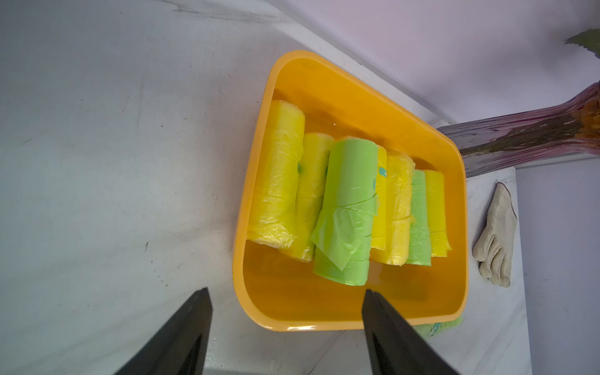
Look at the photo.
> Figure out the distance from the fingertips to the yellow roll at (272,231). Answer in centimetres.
9.7cm
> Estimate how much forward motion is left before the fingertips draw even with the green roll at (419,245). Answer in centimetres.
16.5cm
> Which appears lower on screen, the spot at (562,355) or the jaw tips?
the spot at (562,355)
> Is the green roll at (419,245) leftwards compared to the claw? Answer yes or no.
no
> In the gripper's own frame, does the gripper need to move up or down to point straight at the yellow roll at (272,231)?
down
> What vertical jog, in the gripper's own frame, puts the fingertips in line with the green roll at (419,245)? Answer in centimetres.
down 11.7cm
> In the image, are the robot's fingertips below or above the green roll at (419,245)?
below
